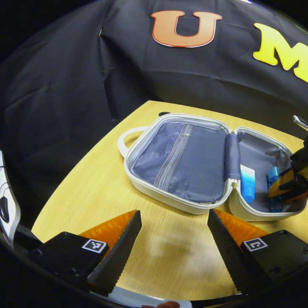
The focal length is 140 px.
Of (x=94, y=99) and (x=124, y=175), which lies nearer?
(x=124, y=175)

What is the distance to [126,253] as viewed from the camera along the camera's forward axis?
84 mm

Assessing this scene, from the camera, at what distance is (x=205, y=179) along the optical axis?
0.744 feet

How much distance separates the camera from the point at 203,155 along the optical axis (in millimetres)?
281

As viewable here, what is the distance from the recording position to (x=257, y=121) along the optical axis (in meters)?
0.487

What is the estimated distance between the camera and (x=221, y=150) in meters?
0.290

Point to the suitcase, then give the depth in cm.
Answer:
(177, 201), 19.3 cm

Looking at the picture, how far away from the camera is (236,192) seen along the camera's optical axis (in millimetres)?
178

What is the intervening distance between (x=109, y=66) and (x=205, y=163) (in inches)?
25.57

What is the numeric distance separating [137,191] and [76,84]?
1.940 feet

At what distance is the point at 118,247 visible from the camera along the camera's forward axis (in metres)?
0.073

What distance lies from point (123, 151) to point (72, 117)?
1.564 ft

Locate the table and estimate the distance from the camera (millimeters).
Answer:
(108, 188), 274 millimeters

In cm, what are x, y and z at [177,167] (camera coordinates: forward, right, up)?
(25.5, 4.5, -3.0)

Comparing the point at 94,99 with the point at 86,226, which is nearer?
the point at 86,226

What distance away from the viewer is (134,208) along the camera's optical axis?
239 mm

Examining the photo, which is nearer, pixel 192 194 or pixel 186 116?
pixel 192 194

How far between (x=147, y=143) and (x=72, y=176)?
21.4cm

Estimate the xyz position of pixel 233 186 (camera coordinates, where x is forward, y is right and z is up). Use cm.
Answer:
(18.5, 12.6, -6.1)

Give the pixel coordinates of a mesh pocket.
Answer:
[181,179]
